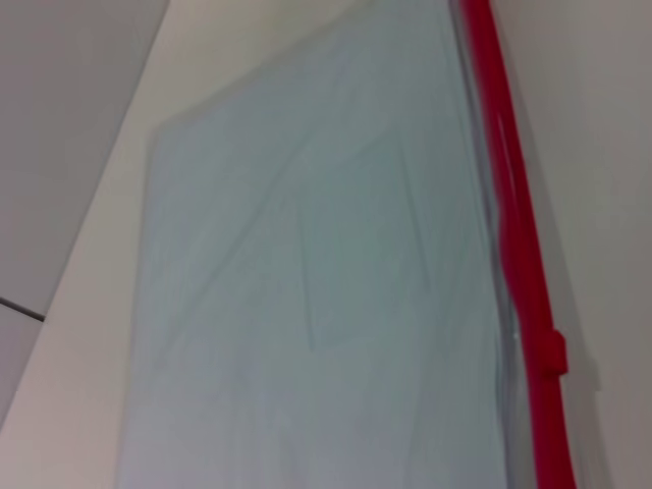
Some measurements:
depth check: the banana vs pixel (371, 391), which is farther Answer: I can't answer that: there isn't a banana in the photo.
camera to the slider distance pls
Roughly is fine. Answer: Close to 20 centimetres.
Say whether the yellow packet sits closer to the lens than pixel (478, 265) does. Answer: I can't see the yellow packet here.
